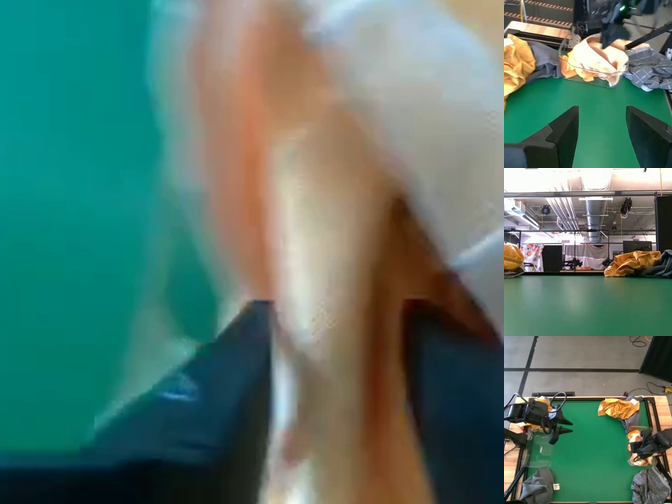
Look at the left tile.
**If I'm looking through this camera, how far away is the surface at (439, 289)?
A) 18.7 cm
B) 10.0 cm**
B) 10.0 cm

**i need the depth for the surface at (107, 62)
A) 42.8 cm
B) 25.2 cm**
B) 25.2 cm

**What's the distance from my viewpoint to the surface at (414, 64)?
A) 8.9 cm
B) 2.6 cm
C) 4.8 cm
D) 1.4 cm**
A) 8.9 cm

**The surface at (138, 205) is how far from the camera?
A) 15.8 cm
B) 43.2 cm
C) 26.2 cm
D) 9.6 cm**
C) 26.2 cm

